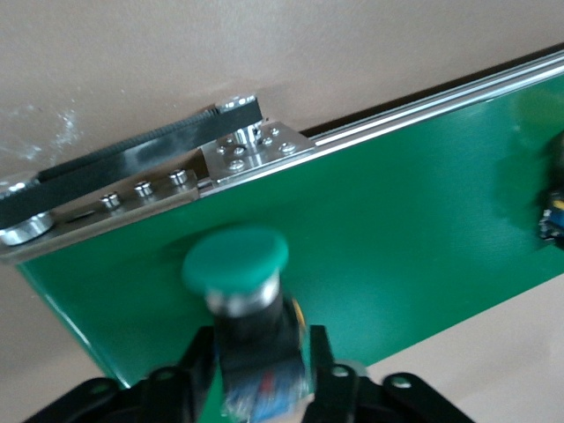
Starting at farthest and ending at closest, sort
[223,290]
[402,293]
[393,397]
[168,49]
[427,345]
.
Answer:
[427,345] > [402,293] > [168,49] > [223,290] > [393,397]

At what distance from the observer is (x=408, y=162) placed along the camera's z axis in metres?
0.167

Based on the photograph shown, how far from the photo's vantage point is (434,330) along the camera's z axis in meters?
0.222

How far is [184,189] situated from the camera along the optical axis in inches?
5.69

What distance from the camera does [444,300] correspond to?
21.5 cm

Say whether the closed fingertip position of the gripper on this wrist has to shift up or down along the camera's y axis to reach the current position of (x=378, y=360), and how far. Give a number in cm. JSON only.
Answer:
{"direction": "down", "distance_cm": 3.1}

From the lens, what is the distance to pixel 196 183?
0.147 meters

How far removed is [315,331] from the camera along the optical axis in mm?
151

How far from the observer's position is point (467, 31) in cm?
22.5

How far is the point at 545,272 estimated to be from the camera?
237 mm

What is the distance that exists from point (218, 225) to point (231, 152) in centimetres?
4.0

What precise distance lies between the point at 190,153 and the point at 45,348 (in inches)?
6.57

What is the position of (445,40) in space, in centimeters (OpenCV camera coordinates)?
(10.6, -11.5, 22.3)

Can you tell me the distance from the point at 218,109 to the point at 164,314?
10.1 centimetres

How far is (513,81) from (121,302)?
21.7cm

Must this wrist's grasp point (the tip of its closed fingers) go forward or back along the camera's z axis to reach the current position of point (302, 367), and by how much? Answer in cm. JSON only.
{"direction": "back", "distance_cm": 2.6}

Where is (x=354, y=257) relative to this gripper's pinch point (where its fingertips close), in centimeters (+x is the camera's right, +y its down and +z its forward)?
(4.7, -4.0, 1.6)

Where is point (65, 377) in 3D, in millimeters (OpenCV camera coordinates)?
(-153, 113, 236)

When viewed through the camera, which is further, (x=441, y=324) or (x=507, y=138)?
(x=441, y=324)

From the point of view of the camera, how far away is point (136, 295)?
153 mm

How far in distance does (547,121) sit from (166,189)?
0.658 ft

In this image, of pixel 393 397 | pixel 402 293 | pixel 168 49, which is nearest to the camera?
pixel 393 397

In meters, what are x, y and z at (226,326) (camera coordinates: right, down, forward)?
(-0.024, 0.046, 0.140)

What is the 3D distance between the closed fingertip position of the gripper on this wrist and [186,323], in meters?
0.039

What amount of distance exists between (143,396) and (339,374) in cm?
6.3

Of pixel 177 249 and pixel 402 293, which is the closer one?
pixel 177 249
